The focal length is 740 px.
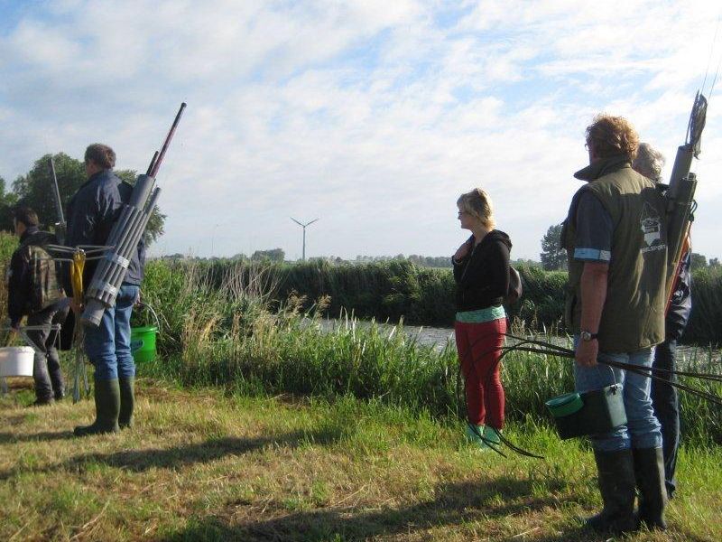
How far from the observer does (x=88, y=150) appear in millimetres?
5641

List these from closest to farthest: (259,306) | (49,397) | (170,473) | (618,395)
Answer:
1. (618,395)
2. (170,473)
3. (49,397)
4. (259,306)

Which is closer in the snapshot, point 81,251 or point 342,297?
point 81,251

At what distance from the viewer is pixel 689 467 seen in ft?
15.6

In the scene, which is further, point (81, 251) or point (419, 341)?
point (419, 341)

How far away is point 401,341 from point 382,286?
70.1 feet

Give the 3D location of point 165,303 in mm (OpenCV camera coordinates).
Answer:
(-2905, 490, 11039)

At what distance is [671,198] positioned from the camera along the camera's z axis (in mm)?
3660

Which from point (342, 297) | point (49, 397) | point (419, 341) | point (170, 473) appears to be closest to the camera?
point (170, 473)

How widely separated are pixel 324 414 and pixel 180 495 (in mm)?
2284

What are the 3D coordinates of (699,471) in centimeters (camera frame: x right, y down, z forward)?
(212, 126, 465)

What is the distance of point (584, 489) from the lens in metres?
4.20

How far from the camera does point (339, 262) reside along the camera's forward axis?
1267 inches

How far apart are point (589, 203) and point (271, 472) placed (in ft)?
8.40

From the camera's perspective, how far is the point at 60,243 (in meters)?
7.44

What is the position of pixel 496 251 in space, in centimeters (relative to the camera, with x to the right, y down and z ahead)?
(96, -14, 524)

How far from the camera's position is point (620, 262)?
11.5ft

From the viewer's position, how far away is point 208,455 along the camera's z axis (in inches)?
199

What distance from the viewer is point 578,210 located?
353cm

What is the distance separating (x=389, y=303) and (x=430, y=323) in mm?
2439

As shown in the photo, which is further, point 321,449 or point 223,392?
point 223,392

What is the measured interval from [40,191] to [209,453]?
30.9 metres

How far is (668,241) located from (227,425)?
361cm
